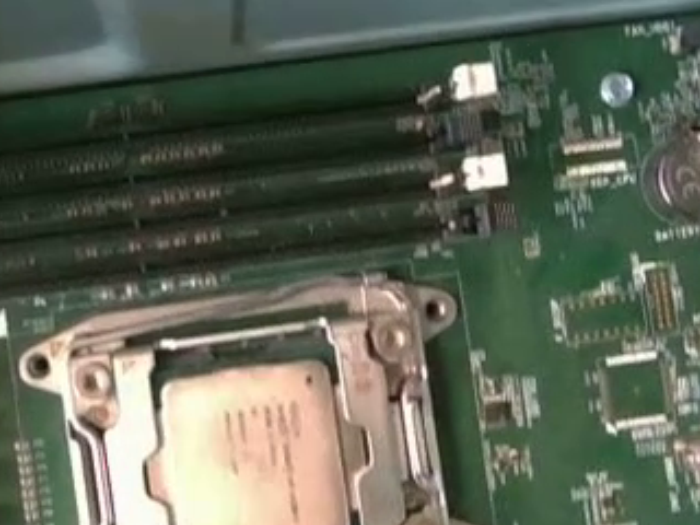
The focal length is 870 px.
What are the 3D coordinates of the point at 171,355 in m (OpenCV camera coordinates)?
(-0.041, 0.021, 0.196)

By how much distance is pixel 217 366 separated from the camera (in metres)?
0.196

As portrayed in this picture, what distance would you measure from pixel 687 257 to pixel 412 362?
0.074 m

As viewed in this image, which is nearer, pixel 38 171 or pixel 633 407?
pixel 38 171

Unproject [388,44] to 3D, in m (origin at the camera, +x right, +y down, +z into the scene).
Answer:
(0.009, -0.052, 0.210)

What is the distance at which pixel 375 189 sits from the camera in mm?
205

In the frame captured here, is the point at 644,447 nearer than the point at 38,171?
No

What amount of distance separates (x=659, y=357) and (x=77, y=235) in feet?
0.465

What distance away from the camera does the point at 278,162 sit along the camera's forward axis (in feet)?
0.664

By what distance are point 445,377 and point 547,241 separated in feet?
0.135

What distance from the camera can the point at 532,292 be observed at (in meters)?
0.213

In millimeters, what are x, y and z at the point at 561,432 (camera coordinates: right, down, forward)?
(50, 40, 213)

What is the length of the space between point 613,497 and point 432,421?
0.049m

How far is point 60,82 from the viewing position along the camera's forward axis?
0.199 m

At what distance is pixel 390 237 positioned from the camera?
205mm

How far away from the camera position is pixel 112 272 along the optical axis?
0.645 ft

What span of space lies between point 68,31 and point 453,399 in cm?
12.1

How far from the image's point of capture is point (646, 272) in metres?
0.218

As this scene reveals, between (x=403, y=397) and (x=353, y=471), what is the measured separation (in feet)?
0.067

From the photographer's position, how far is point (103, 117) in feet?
0.654
